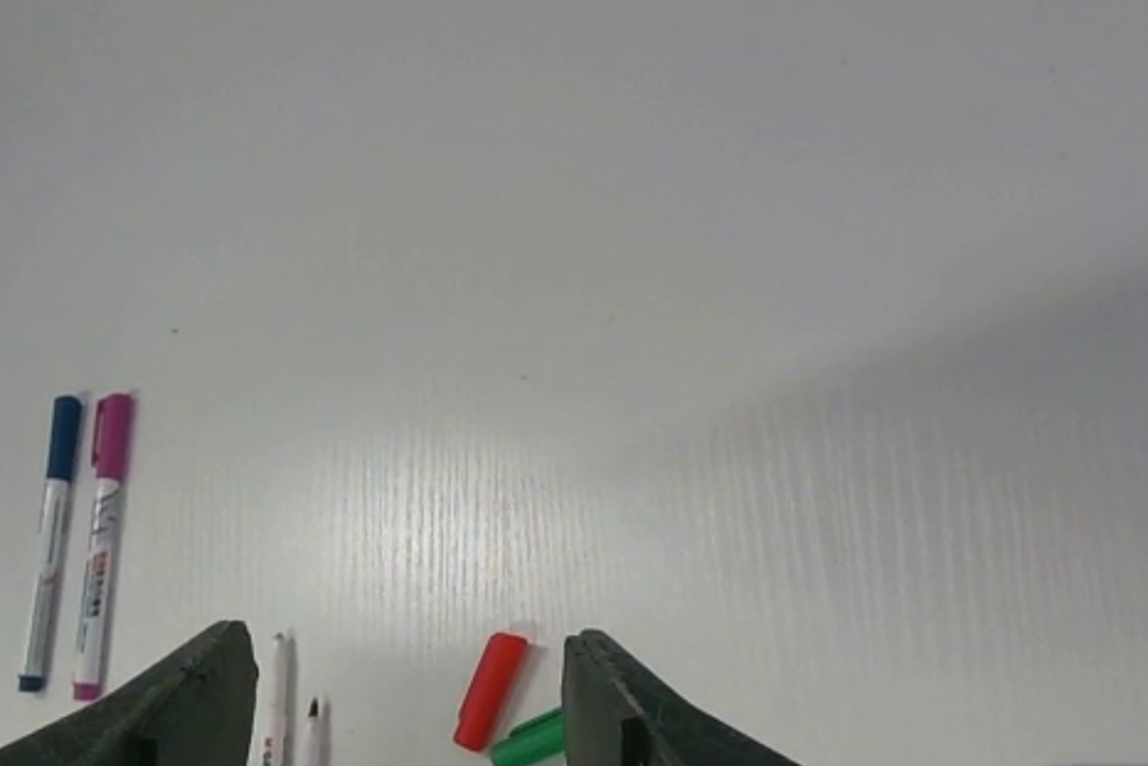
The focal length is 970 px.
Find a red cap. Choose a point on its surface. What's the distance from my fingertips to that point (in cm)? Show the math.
Where the fingertips would meet: pixel (424, 639), depth ≈ 14.9 cm
Red cap: pixel (506, 649), depth ≈ 32.5 cm
Forward = object depth − fingertip depth = 32.5 − 14.9 = 17.6 cm
Right of the fingertips ≈ 2.4 cm
Down from the fingertips ≈ 2.3 cm
Straight-line distance = √(forward² + right² + down²) = √(17.6² + 2.4² + 2.3²) = 17.9 cm
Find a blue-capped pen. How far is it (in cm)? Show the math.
Position in the image: (67, 407)
Opposite edges: (32, 689), (69, 396)
Apparent size = √((69 − 32)² + (689 − 396)²) = 295 px
Physical size ≈ 13.9 cm
Depth = focal length × physical size ÷ apparent size = 970 × 13.9 ÷ 295 = 45.7 cm
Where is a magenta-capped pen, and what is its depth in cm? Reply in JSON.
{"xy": [112, 427], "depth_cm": 44.6}
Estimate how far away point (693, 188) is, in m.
0.338
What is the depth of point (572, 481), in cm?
33.6
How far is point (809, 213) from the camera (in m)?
0.315
